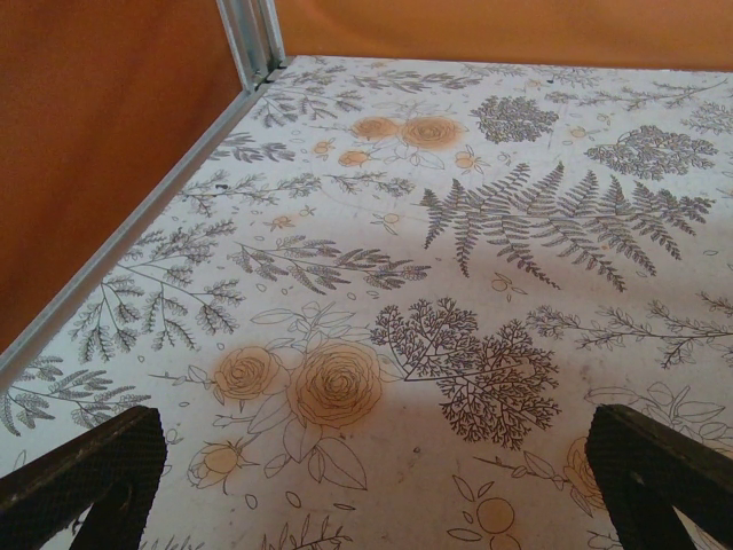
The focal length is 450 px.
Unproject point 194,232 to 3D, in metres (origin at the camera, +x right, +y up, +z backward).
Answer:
(-0.102, 0.025, -0.262)

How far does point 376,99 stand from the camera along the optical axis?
0.347m

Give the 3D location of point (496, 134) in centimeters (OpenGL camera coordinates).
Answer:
(8.7, 9.4, -30.0)

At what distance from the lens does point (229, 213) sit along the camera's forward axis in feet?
0.888

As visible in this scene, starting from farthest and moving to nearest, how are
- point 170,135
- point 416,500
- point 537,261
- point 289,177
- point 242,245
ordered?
point 170,135, point 289,177, point 242,245, point 537,261, point 416,500

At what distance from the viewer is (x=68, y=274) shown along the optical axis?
29.6 cm

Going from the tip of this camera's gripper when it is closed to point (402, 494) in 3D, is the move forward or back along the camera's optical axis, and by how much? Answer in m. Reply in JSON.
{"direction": "forward", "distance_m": 0.062}

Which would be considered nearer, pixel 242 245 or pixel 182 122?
pixel 242 245

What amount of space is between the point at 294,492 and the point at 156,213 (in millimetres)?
197

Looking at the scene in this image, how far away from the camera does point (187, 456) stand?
174mm

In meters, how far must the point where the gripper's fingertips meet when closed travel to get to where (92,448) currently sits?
0.052

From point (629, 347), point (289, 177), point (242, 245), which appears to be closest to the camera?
point (629, 347)

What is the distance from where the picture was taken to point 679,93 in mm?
313

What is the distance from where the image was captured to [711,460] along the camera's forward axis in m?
0.068

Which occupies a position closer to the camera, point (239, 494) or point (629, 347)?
point (239, 494)

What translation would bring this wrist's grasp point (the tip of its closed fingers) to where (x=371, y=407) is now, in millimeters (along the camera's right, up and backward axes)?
(0, -21, -85)

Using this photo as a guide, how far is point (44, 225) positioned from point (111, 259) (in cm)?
6.3

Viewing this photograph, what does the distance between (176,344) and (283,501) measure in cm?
9.2

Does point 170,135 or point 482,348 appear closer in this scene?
point 482,348

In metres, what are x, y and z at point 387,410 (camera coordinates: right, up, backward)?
(0.008, -0.055, -0.179)

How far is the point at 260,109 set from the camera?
0.353 metres

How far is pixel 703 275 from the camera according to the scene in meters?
0.207

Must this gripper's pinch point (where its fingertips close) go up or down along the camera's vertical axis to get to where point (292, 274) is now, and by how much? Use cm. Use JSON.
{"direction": "up", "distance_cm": 3.3}

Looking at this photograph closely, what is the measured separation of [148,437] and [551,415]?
0.142 meters

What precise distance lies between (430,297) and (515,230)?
65 millimetres

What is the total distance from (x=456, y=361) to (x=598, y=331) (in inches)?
2.52

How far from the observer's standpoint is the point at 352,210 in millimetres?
262
